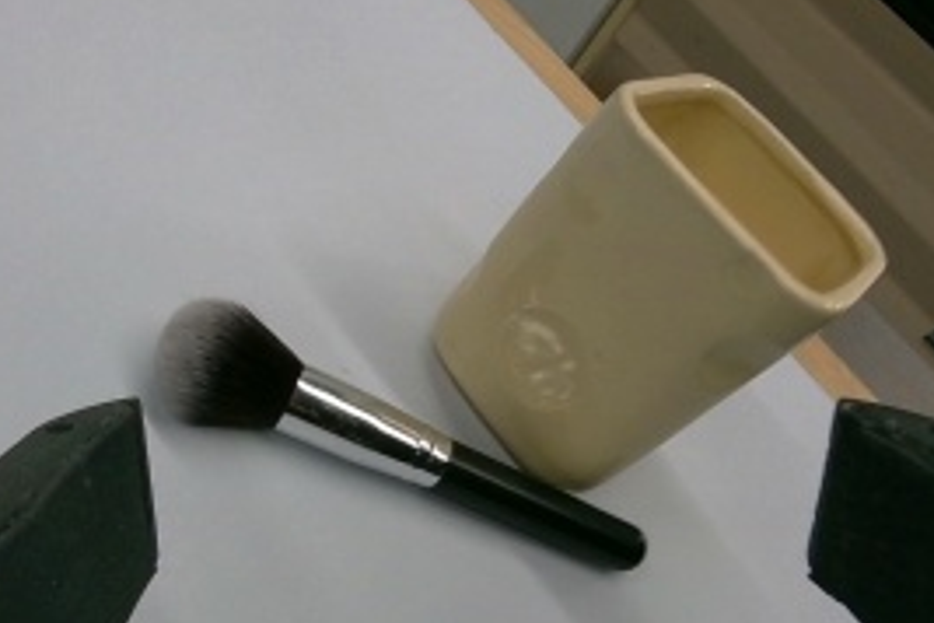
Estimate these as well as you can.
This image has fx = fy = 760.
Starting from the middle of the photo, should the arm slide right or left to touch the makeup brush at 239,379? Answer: left
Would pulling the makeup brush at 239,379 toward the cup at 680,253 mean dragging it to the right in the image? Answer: yes
